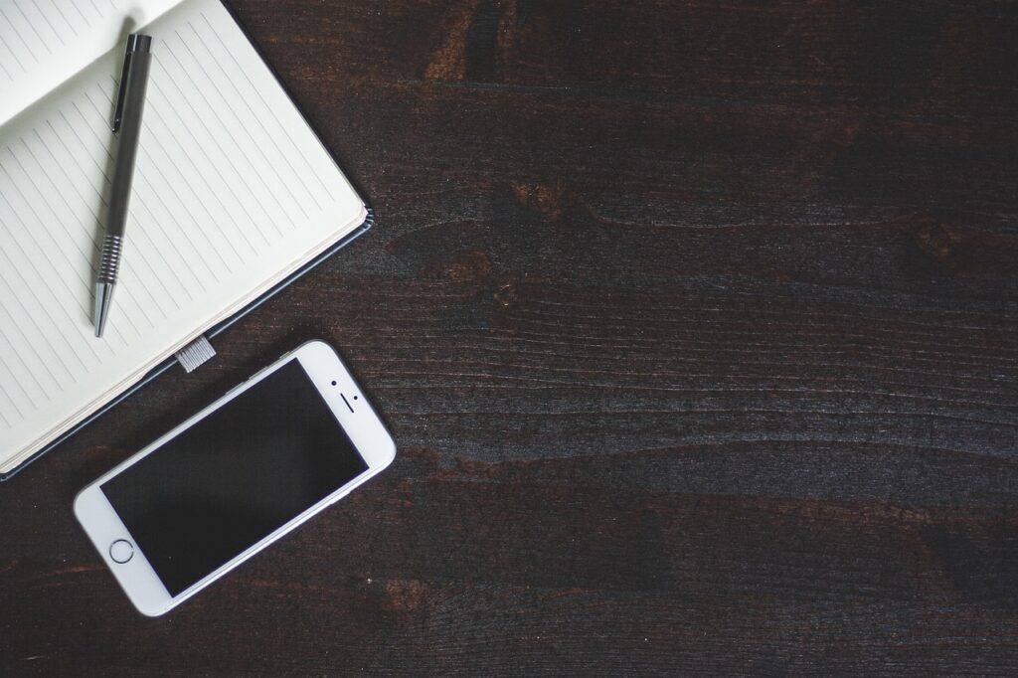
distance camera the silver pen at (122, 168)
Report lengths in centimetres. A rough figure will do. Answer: Estimated at 45 cm.
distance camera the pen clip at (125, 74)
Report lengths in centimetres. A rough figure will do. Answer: Estimated at 45 cm.
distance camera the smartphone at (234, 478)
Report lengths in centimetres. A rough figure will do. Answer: Estimated at 47 cm.
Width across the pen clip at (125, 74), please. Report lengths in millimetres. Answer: 4 mm
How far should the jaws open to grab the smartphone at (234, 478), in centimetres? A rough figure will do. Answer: It measures about 7 cm.
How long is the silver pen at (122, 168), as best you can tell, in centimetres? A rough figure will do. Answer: I'd put the silver pen at (122, 168) at 13 cm.
